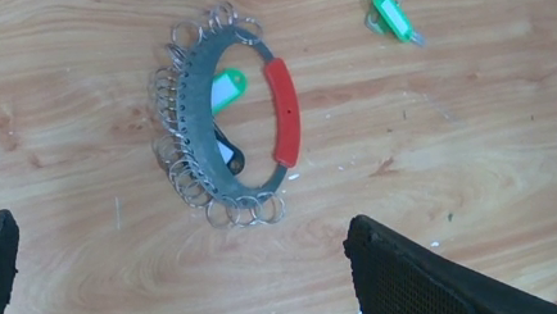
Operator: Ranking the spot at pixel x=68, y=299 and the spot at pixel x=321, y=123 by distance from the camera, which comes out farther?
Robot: Farther: the spot at pixel x=321, y=123
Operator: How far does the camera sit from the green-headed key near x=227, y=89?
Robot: The depth is 0.404 m.
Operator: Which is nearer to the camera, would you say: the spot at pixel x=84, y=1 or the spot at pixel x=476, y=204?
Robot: I'd say the spot at pixel x=84, y=1.
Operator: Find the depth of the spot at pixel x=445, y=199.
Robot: 0.460 m or so.
